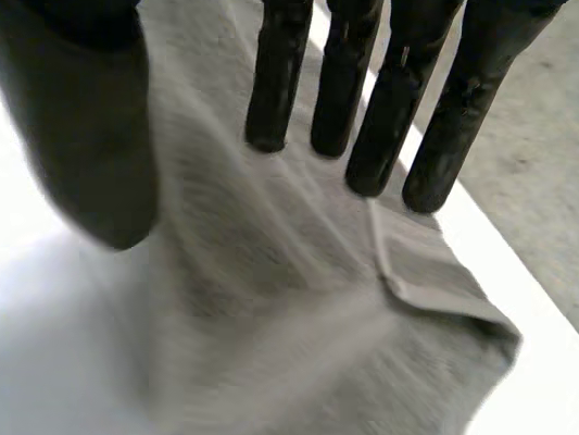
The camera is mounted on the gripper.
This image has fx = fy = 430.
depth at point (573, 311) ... 54.4 cm
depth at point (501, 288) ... 50.9 cm
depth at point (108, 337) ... 28.1 cm
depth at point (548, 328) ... 51.0 cm
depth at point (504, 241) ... 57.6 cm
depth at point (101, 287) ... 29.4 cm
